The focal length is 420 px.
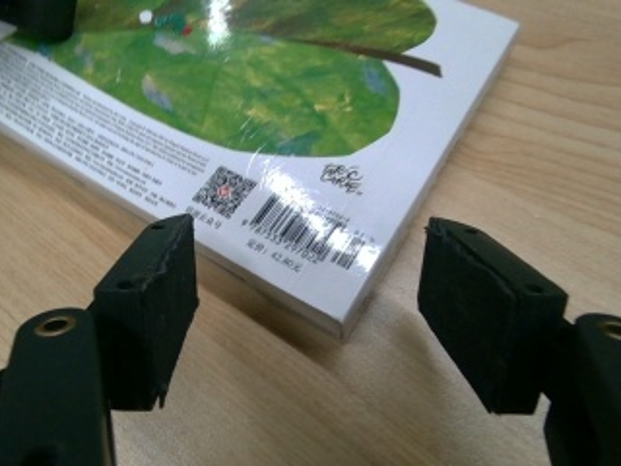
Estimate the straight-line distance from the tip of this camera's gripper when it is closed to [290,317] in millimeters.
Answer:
18

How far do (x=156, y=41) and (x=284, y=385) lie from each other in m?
0.131

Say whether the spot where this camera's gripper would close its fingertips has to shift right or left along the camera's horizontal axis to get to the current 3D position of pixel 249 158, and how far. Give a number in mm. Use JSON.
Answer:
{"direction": "left", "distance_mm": 18}

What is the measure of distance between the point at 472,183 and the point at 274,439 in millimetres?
97

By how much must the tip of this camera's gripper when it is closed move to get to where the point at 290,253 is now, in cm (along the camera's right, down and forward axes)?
(-0.5, -0.1, 0.2)

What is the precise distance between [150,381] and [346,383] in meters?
0.056

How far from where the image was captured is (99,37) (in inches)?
6.11

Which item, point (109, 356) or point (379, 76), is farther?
point (379, 76)

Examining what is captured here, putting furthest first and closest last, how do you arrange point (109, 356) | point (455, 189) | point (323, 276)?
point (455, 189), point (323, 276), point (109, 356)

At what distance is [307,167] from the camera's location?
0.127 m

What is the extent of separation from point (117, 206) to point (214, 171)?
0.039m

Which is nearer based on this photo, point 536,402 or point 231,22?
point 536,402

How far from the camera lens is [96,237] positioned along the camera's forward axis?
0.133 metres

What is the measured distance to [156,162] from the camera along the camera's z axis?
0.434 feet

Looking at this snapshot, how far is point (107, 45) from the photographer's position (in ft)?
0.505

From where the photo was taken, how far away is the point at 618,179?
13.8cm

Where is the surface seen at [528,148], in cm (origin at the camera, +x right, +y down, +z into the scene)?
(7.2, -2.8, 14.6)

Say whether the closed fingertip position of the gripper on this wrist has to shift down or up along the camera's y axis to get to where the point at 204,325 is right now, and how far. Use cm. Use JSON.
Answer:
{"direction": "down", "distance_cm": 2.0}

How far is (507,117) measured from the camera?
0.154 metres

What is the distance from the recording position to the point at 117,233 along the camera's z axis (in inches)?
5.28

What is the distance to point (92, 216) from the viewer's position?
5.42 inches

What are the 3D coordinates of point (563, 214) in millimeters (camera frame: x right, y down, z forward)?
(75, -6, 132)

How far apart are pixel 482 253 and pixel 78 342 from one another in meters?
0.069

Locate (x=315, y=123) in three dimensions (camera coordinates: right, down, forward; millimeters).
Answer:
(1, -35, 135)

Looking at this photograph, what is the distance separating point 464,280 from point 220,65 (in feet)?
0.374

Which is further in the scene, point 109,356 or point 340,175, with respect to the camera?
point 340,175

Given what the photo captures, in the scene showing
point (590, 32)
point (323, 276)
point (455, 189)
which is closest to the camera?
point (323, 276)
